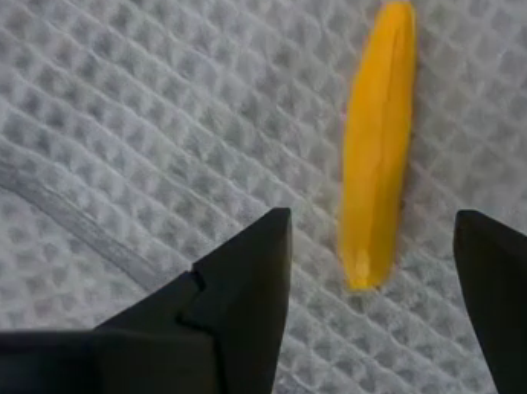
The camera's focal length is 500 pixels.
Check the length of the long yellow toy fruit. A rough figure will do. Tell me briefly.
around 7 centimetres
